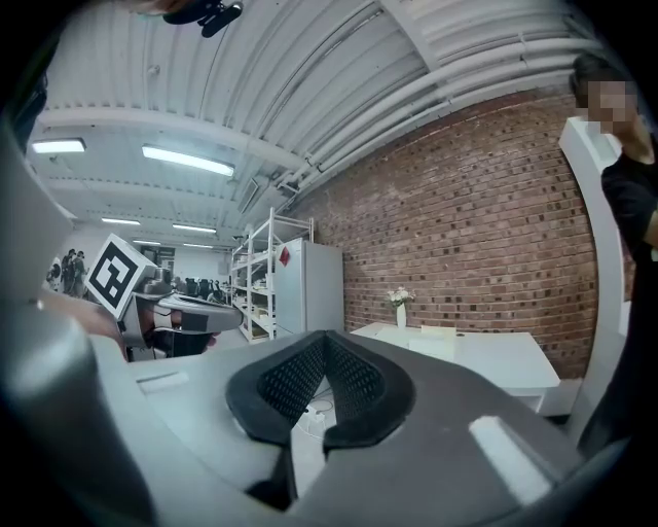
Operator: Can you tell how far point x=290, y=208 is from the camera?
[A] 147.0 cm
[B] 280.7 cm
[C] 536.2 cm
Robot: B
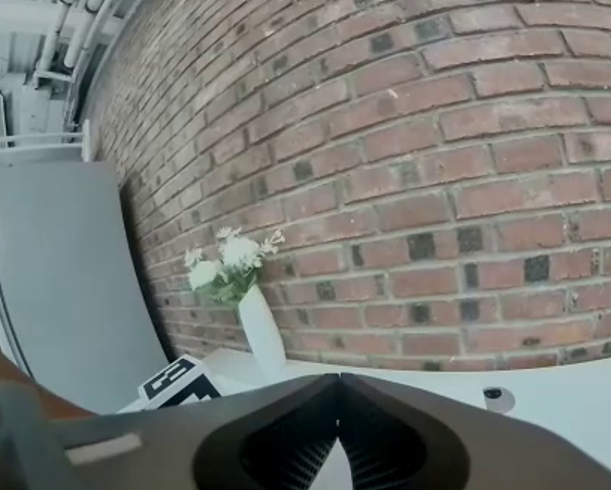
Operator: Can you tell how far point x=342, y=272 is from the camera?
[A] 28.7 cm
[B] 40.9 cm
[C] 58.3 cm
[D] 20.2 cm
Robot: B
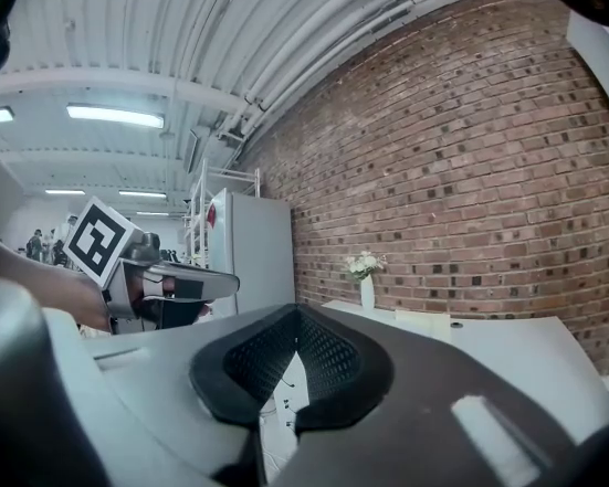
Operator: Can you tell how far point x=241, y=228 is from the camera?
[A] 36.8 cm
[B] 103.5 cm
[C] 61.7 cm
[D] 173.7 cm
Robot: B
